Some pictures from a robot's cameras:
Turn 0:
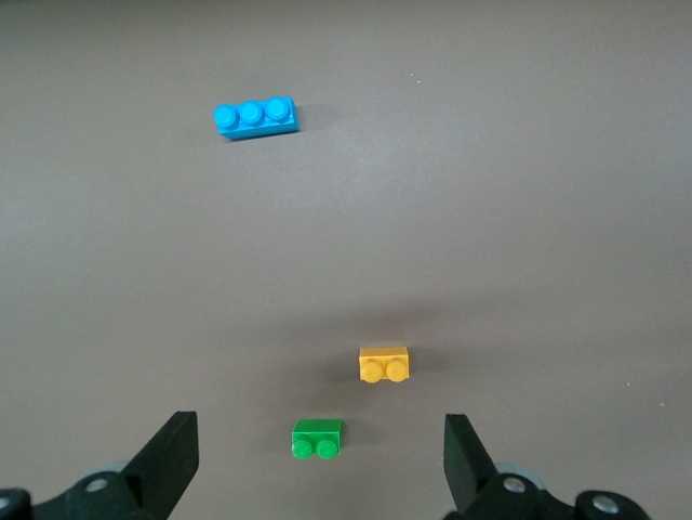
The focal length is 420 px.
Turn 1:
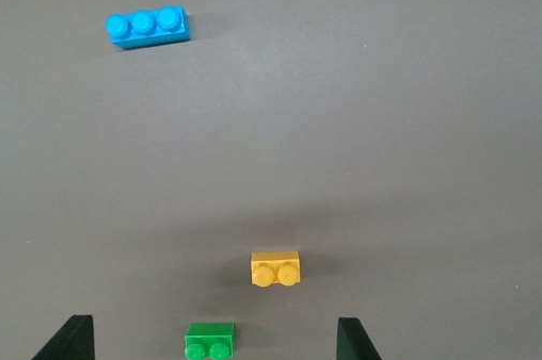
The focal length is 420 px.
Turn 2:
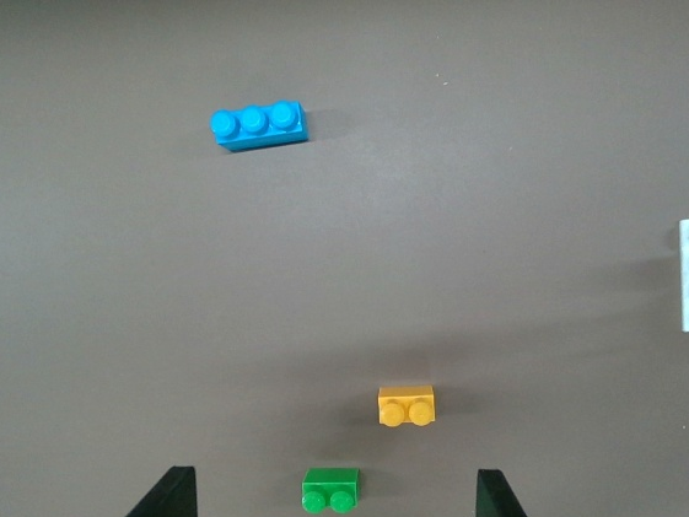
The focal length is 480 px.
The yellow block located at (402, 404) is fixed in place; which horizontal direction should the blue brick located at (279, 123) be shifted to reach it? Right
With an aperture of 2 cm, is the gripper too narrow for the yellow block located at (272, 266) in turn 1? Yes
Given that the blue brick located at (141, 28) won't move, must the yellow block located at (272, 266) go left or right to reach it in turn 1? Left
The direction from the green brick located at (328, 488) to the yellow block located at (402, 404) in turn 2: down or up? Up
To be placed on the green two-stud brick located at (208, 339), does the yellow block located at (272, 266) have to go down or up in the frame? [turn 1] Down
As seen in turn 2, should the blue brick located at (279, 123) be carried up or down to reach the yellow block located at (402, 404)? Down
